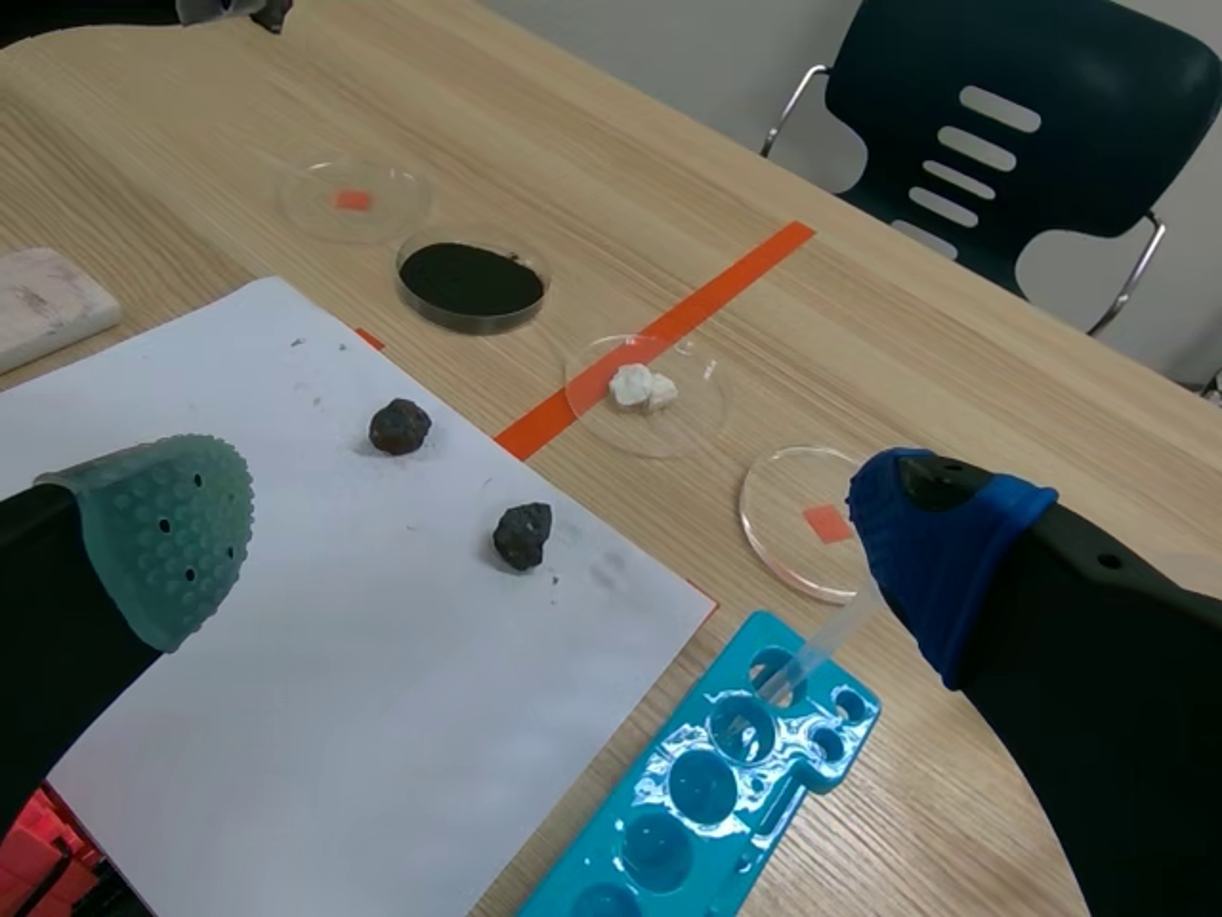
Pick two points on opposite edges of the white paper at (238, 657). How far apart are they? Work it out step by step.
Actual span: about 21.9 cm
Edge pixels: (100, 843), (434, 397)
Apparent span = sqrt((434 - 100)^2 + (843 - 397)^2) = 557 px
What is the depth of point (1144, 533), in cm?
41.6
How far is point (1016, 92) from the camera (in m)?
0.95
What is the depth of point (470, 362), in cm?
39.8
